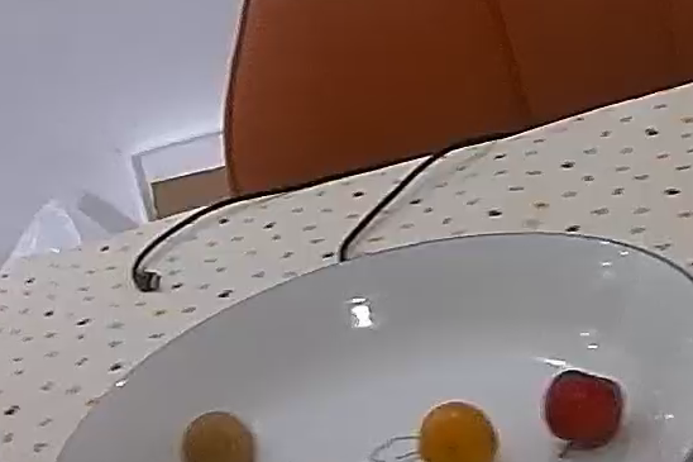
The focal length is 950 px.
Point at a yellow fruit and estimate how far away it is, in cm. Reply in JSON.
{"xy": [460, 446], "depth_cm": 27.1}
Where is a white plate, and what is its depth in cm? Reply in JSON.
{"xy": [334, 361], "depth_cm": 34.5}
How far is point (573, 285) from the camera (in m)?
0.325
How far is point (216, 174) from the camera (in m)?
1.785
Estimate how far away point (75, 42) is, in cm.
175.4
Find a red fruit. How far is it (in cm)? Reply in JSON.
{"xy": [581, 406], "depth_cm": 26.8}
